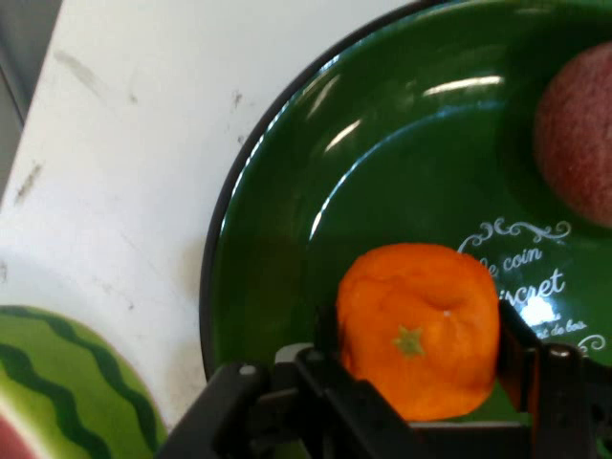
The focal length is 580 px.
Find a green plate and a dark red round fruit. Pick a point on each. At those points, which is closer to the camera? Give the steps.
Green plate: pixel (398, 141), depth ≈ 23.1 cm
Dark red round fruit: pixel (575, 110), depth ≈ 18.2 cm
Compare the depths: 18.2 < 23.1
Closer to the camera: dark red round fruit
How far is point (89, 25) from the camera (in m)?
0.259
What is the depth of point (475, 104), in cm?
22.8
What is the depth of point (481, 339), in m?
0.166
